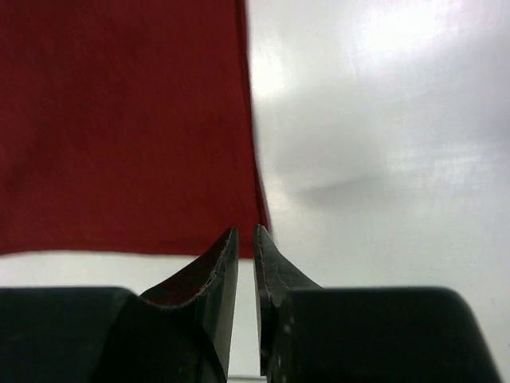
Measured from the fingertips, the cloth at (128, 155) is 0.113 m away.
